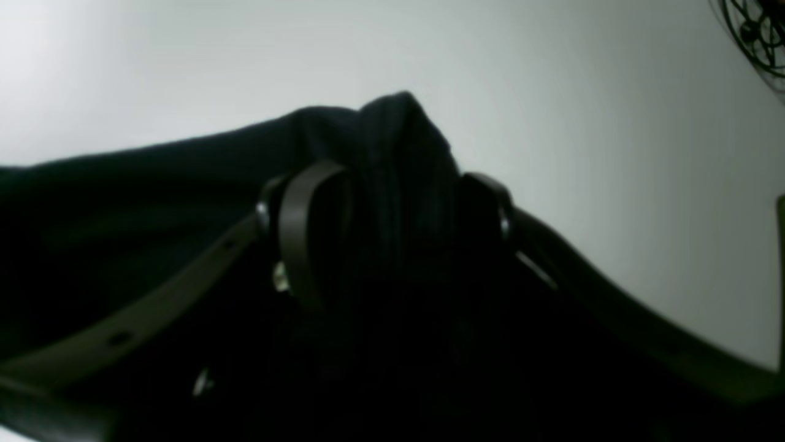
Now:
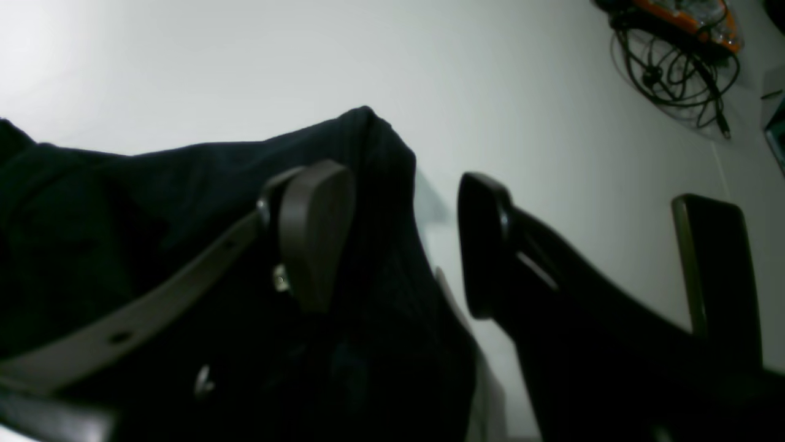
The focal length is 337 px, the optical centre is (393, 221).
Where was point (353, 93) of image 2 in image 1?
[352, 44]
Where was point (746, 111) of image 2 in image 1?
out of view
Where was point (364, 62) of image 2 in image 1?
out of view
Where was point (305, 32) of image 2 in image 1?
out of view
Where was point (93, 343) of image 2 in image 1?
on the gripper
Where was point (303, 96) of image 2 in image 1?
[274, 51]
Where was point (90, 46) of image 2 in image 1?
out of view
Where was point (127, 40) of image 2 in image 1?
out of view
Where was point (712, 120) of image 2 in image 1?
out of view
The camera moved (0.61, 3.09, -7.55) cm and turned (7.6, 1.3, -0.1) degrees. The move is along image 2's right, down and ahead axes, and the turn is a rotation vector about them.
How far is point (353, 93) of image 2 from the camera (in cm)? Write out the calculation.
In image 1: (352, 44)
Lens distortion: small
With the camera's turn undone = (352, 44) rotated by (-7.6, -1.3, 0.1) degrees = (347, 97)
Shift in x = 347 - 353 = -6 px, too small to triangulate
Depth: about 23.7 cm
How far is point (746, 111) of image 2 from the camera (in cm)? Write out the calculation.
In image 1: out of view, so can't triangulate
Depth: about 36.7 cm
